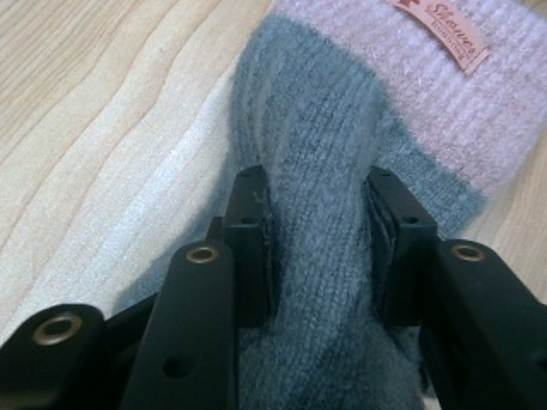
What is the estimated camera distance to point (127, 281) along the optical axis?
11.3cm

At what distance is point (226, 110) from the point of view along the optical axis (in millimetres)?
134

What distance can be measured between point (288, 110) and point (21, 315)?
96 millimetres

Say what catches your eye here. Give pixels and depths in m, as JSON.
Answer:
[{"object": "knitted glove", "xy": [327, 171], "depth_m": 0.088}]

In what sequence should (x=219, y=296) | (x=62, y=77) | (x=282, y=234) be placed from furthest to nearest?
1. (x=62, y=77)
2. (x=282, y=234)
3. (x=219, y=296)

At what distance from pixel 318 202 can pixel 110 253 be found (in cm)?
6.9

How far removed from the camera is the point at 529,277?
0.118 m

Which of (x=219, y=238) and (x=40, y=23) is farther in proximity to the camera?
(x=40, y=23)

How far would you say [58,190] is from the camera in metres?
0.122

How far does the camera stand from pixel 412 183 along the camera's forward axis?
10.3cm

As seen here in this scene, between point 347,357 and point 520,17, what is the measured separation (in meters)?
0.100

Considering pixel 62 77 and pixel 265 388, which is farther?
pixel 62 77

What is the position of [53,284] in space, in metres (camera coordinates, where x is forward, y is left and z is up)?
(0.112, 0.065, -0.024)

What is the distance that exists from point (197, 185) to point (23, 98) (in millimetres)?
70

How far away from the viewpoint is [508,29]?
3.86 inches

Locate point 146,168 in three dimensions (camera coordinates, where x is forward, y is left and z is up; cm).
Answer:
(12.6, 4.2, 1.2)

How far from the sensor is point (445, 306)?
6.6cm

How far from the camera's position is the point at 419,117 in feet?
0.333
